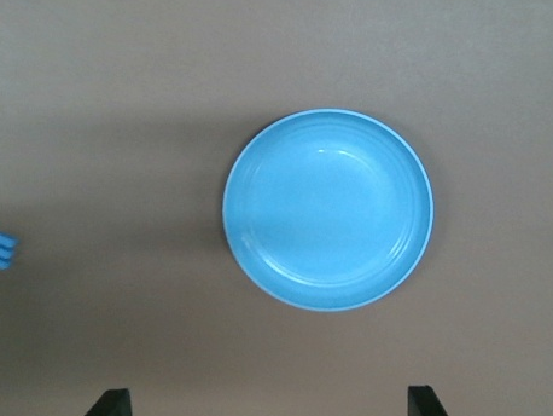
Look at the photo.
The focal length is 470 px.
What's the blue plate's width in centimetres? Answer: About 19.4 centimetres
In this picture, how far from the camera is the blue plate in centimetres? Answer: About 45.5 centimetres
